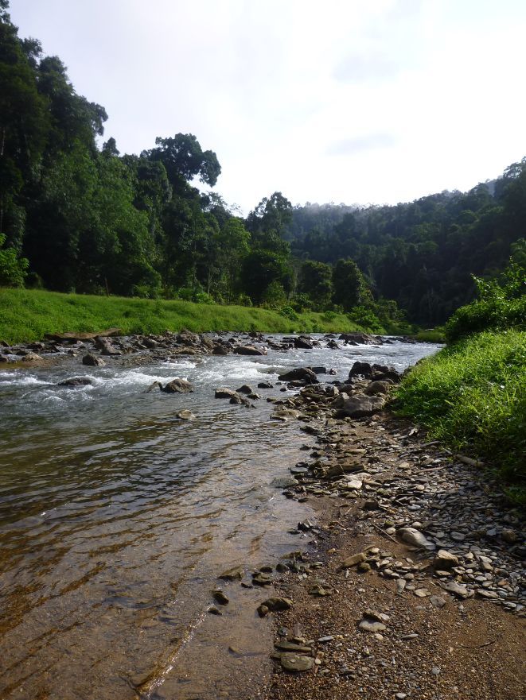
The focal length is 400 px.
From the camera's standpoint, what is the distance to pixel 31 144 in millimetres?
37844

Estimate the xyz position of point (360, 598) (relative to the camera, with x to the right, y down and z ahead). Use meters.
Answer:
(0.87, 2.23, 3.61)

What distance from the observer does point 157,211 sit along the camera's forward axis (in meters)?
65.6

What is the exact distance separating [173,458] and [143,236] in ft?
157

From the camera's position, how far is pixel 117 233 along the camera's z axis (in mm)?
46281

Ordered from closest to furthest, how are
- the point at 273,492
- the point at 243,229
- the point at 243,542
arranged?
the point at 243,542, the point at 273,492, the point at 243,229

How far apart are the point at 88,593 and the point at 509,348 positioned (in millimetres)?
9718

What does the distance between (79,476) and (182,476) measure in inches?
64.8

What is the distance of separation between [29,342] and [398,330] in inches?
2294

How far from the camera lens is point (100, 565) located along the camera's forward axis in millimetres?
4234

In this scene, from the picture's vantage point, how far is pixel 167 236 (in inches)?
2525

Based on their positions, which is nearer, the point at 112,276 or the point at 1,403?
the point at 1,403

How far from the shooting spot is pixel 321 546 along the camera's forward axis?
4629 mm

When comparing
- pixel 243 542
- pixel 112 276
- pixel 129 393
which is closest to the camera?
pixel 243 542

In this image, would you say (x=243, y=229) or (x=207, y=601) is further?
(x=243, y=229)

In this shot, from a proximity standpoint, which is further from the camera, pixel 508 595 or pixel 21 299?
pixel 21 299

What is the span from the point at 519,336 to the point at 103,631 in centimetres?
1177

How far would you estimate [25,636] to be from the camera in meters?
3.26

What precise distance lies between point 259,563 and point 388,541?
1.46 m

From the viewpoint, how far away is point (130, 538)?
15.6 feet

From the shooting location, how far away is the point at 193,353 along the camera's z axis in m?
24.8

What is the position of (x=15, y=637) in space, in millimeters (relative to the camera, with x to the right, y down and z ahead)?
(-1991, 2317, 3240)

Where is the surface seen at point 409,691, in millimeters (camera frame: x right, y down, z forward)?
(936, 2189, 2576)
